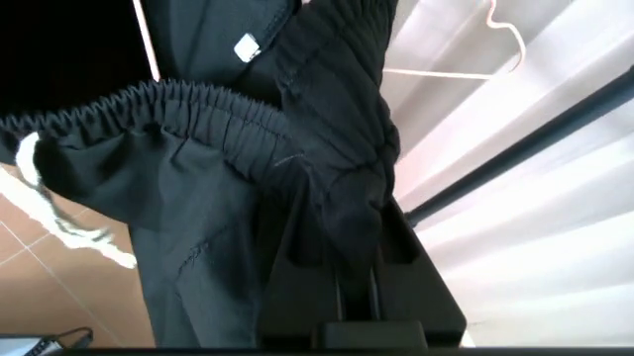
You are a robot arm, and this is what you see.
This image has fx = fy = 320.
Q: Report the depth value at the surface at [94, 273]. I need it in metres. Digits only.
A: 1.033
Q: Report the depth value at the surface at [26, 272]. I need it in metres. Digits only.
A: 0.962
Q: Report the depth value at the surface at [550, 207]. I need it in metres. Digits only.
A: 0.786
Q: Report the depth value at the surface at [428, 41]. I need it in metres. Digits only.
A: 0.736
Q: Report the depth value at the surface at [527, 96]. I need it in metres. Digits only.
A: 0.693
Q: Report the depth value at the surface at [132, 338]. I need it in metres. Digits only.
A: 0.980
